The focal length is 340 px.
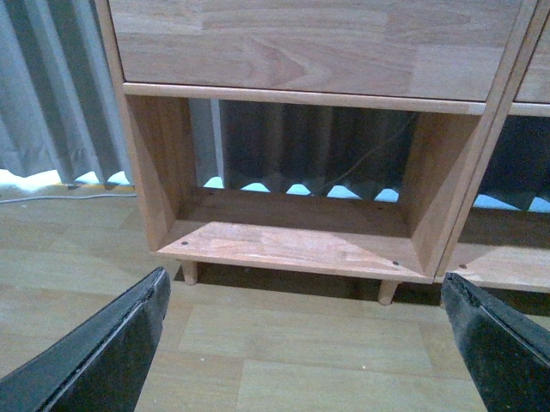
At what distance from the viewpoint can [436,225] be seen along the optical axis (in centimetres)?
65.9

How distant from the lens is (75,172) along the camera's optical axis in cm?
115.1

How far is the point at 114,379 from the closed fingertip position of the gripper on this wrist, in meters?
0.054

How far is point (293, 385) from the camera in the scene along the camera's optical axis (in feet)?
2.091

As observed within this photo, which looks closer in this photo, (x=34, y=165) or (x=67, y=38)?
(x=67, y=38)

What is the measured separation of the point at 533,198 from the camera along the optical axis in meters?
0.903

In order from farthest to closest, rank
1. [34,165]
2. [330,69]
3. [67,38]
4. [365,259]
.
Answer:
[34,165], [67,38], [365,259], [330,69]

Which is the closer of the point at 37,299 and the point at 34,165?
the point at 37,299

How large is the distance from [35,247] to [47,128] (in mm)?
360

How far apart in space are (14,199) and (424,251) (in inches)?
50.34

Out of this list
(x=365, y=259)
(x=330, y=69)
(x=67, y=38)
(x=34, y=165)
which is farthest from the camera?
(x=34, y=165)

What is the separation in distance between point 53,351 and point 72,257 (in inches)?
38.83

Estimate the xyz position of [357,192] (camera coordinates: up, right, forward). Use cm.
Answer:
(5.3, 24.3, 100.4)

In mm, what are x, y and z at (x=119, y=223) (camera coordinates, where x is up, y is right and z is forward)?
(-39, -470, 1038)

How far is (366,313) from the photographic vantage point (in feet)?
2.549

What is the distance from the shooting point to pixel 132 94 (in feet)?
1.836

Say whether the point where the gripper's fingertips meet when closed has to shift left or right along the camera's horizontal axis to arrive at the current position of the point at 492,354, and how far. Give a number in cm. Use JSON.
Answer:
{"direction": "right", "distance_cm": 4.3}

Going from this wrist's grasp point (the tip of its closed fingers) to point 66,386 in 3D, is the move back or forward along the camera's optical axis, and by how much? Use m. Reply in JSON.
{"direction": "back", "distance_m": 0.042}

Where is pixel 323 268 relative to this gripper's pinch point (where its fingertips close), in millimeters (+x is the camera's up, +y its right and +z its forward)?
(-100, 94, 624)

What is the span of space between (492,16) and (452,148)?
213 millimetres

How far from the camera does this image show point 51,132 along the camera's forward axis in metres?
1.036

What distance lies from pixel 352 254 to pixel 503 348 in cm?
69.4

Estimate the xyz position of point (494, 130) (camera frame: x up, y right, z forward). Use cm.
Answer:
(12.3, 33.3, 51.4)

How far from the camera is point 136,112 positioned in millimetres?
579

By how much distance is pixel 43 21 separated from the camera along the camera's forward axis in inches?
34.71

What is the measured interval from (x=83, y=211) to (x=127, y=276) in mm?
363

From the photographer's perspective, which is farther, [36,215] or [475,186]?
[36,215]
